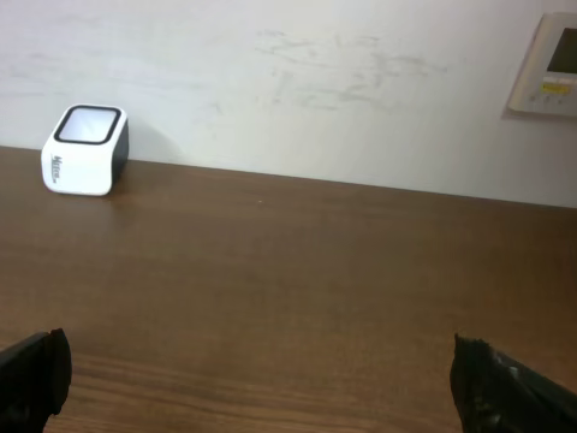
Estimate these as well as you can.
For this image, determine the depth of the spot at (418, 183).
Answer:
It's about 65.6 cm away.
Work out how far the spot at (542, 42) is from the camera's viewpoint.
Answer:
The depth is 55.4 cm.
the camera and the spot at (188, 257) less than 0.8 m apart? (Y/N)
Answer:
Y
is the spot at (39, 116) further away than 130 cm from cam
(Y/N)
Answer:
N
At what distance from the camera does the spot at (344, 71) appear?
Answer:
Estimated at 56.8 cm.
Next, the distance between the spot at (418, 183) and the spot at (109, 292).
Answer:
Just about 50.2 cm.
